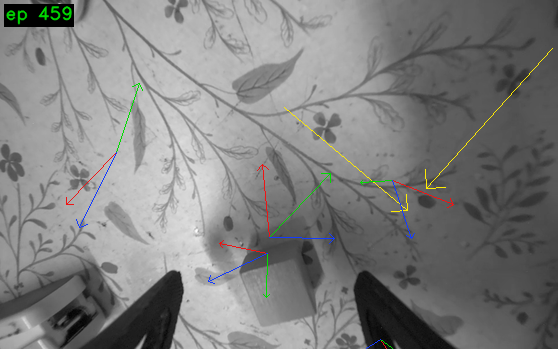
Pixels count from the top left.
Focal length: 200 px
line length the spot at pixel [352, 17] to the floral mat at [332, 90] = 1.1 in.
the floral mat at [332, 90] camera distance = 3.5 in.
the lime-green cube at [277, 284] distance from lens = 3.7 in.
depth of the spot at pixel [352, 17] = 3.3 in.
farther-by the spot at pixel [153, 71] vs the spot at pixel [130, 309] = 1.2 in.
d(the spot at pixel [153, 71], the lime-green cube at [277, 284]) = 4.5 in.
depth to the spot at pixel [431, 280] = 3.9 in.
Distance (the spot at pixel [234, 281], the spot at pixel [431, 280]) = 4.1 in.
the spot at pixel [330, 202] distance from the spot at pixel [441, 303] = 3.0 in.
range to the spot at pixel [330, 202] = 3.9 in.
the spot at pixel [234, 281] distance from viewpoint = 4.5 in.
